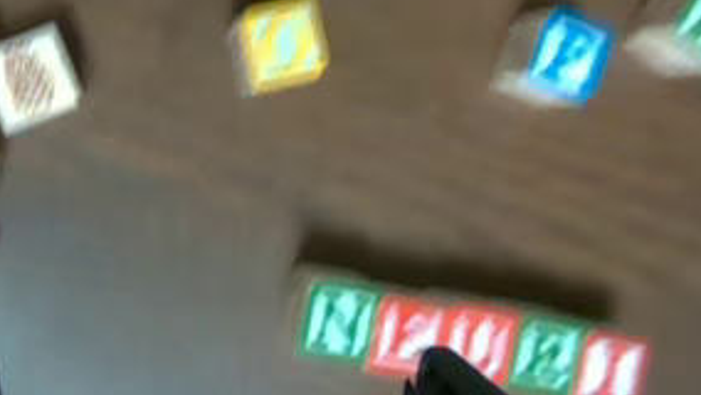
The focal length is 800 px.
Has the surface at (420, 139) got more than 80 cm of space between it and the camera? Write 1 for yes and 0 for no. 0
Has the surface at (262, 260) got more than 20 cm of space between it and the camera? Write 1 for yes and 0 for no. 1
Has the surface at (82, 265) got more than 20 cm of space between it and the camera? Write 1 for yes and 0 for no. 1
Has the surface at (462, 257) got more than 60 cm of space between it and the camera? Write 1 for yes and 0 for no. 0
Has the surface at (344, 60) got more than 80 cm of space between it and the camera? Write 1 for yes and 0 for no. 0
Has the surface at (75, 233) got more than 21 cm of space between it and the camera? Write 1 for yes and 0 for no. 1
